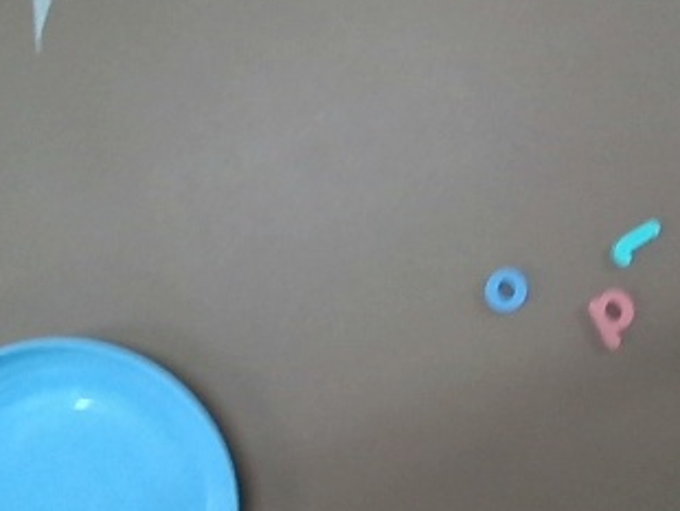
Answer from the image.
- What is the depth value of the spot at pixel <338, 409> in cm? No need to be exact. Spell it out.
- Fifty-one centimetres
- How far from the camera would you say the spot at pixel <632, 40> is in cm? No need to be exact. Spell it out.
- Fifty-one centimetres
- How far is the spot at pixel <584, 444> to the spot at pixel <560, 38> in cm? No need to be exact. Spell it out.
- Twenty-five centimetres
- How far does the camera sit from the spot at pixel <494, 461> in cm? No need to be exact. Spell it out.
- Fifty centimetres
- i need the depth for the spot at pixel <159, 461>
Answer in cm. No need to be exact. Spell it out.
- Fifty centimetres
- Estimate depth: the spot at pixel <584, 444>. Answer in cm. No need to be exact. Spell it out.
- Fifty centimetres
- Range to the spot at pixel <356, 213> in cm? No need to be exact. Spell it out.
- Fifty-one centimetres
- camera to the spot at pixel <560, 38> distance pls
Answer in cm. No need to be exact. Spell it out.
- Fifty-one centimetres
